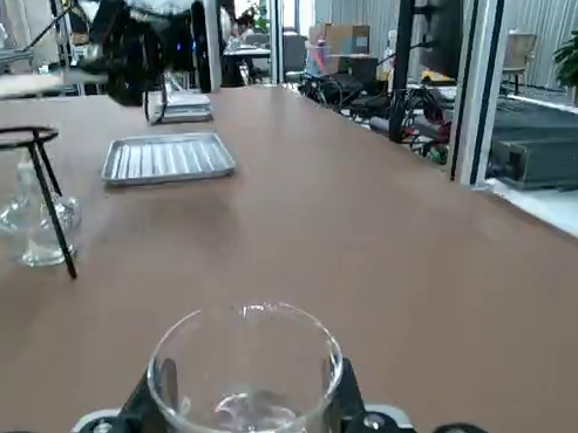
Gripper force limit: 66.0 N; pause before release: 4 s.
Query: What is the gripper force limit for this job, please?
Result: 66.0 N
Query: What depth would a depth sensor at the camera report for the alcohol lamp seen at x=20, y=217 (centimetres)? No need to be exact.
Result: 42 cm
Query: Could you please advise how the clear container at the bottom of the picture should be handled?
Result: Hold it gently but securely and keep it upright, as it looks breakable.
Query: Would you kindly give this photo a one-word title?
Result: Workbench
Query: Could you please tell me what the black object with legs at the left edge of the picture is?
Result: A tripod stand
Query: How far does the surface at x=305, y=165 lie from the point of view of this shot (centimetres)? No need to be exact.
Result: 74 cm
